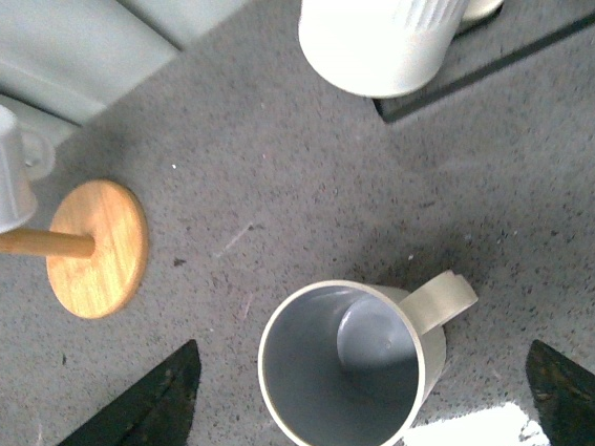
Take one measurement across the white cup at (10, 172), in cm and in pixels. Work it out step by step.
Actual size ≈ 7.9 cm
Edges: (10, 111), (10, 230)
Size in pixels = 230 - 111 = 119 px
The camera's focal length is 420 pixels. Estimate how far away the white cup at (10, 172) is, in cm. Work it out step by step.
Depth = focal length · actual size / size in pixels = 420 · 7.9 / 119 = 27.9 cm
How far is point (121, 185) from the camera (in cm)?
39.7
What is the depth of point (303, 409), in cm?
21.4
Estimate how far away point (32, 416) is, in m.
0.43
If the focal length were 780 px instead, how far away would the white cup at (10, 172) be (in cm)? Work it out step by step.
Depth = focal length · actual size / size in pixels = 780 · 7.9 / 119 = 51.8 cm
